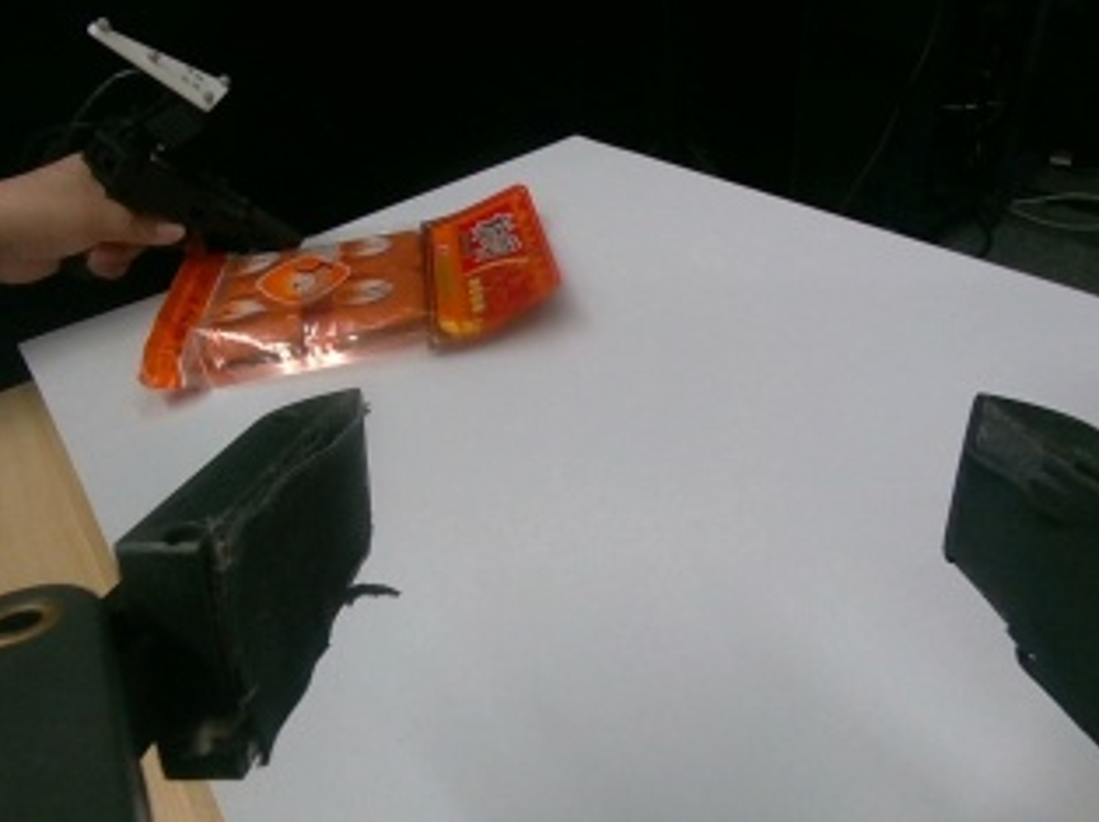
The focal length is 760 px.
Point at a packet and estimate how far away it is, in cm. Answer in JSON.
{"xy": [292, 309], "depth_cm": 48.5}
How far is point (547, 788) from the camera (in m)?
0.249
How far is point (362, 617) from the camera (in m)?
0.312
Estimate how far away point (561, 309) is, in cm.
48.9
